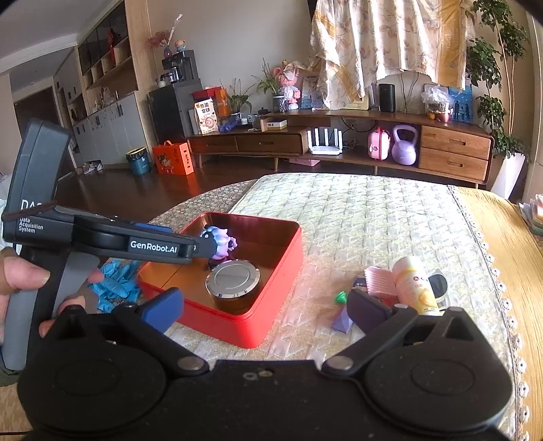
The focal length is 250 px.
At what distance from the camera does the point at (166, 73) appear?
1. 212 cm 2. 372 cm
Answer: 1
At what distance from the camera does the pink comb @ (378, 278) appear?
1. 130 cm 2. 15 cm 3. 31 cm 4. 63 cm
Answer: 3
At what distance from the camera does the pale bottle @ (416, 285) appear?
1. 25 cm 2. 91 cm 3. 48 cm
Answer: 1
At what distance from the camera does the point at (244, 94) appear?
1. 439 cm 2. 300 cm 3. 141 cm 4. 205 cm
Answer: 4
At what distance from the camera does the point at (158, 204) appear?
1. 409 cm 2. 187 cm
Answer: 2
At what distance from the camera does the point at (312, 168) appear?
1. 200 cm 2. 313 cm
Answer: 1
